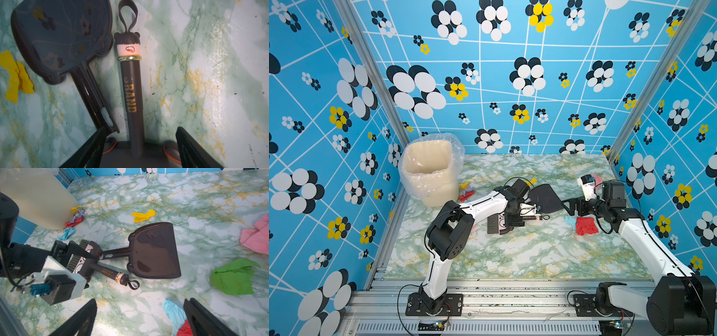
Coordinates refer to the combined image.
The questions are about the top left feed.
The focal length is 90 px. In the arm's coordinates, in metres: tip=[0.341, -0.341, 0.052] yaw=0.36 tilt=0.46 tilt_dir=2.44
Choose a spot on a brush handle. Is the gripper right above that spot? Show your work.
Brush handle: at (131, 87)
Going straight down, the gripper lands at: (144, 117)
Offset right in the picture ~ -0.014 m
Offset up in the picture ~ 0.039 m
Picture right, in the arm's axes = (cos(yaw), sin(yaw)) = (cos(0.36), sin(0.36)) = (0.936, 0.352)
Picture up, in the arm's axes = (-sin(yaw), cos(yaw)) = (-0.352, 0.936)
Move = offset right * picture right + offset up * picture up = -0.014 * (0.936, 0.352) + 0.039 * (-0.352, 0.936) = (-0.027, 0.032) m
Target = tip + move = (0.341, -0.341) + (-0.027, 0.032) = (0.314, -0.309) m
Length of the move = sqrt((-0.027)**2 + 0.032**2) = 0.042 m
Lined up (within 0.02 m)? 0.042 >= 0.02, so no
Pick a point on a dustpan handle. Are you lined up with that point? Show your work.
Dustpan handle: at (93, 102)
Going straight down, the gripper lands at: (144, 117)
Offset right in the picture ~ -0.076 m
Offset up in the picture ~ 0.016 m
Picture right, in the arm's axes = (cos(yaw), sin(yaw)) = (cos(0.36), sin(0.36)) = (0.936, 0.352)
Picture up, in the arm's axes = (-sin(yaw), cos(yaw)) = (-0.352, 0.936)
Move = offset right * picture right + offset up * picture up = -0.076 * (0.936, 0.352) + 0.016 * (-0.352, 0.936) = (-0.077, -0.012) m
Target = tip + move = (0.341, -0.341) + (-0.077, -0.012) = (0.264, -0.353) m
Length of the move = sqrt((-0.077)**2 + (-0.012)**2) = 0.078 m
Lined up (within 0.02 m)? 0.078 >= 0.02, so no
